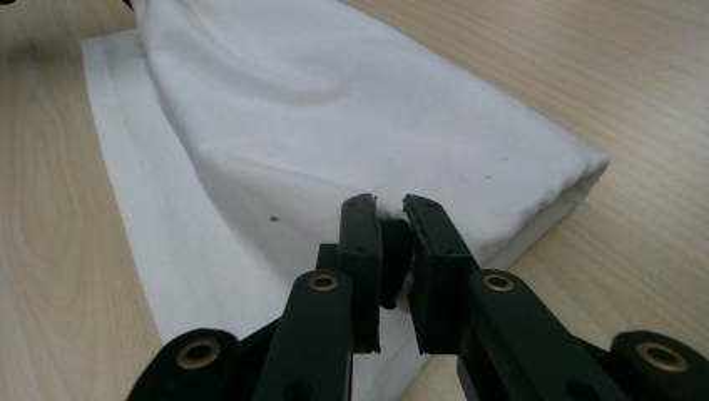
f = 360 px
How far is the fabric at (343,122) from where the picture was taken? -> 18.2 centimeters
Work out how far the point at (402,114) is from the camera's viewpoint. -> 18.1 centimeters
So which is further, the point at (216,55) or the point at (326,293)? -> The point at (216,55)
